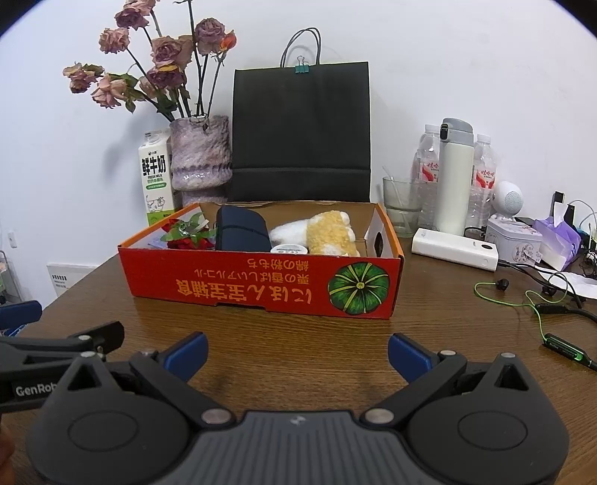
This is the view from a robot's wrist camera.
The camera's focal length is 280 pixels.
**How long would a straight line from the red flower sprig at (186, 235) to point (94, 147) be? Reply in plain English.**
The 3D distance between the red flower sprig at (186, 235) and point (94, 147) comes to 26.6 inches.

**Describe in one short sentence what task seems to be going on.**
A gripper seems to be putting items into, or taking them out of, an open box on a table.

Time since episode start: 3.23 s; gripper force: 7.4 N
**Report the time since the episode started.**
3.23 s

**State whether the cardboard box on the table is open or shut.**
Open at the top

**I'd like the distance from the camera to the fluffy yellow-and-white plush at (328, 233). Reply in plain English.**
The distance from the camera to the fluffy yellow-and-white plush at (328, 233) is 12.2 inches.

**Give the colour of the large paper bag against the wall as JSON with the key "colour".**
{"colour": "black"}

